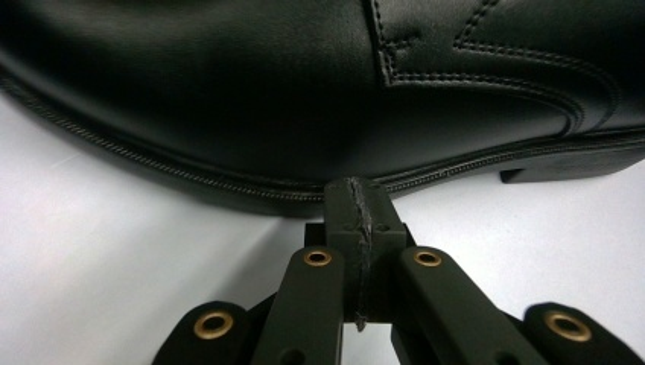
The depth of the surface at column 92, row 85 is 10.0 centimetres.
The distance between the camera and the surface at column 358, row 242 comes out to 7.8 centimetres.
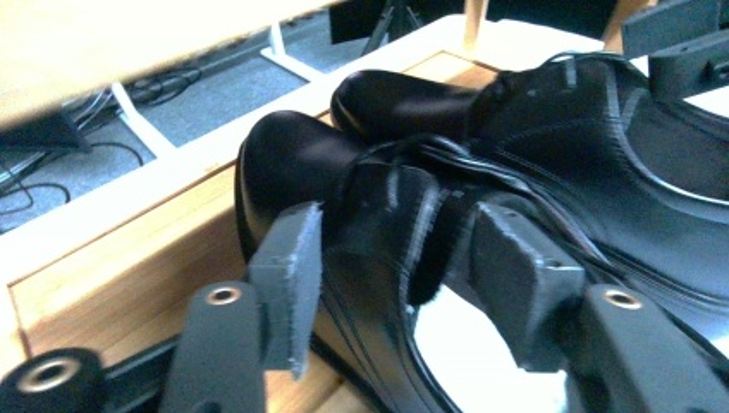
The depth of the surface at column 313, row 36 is 211.3 centimetres.
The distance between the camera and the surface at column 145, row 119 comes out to 172.4 centimetres.
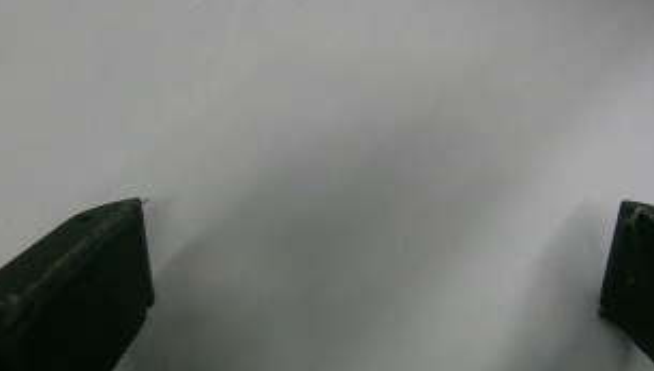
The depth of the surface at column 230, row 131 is 12.4 centimetres.
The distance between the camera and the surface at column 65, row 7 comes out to 14.3 centimetres.
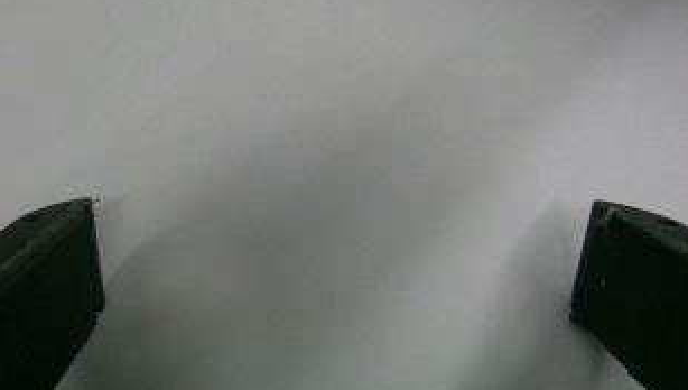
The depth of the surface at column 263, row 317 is 10.4 centimetres.
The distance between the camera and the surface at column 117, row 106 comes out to 12.0 centimetres.
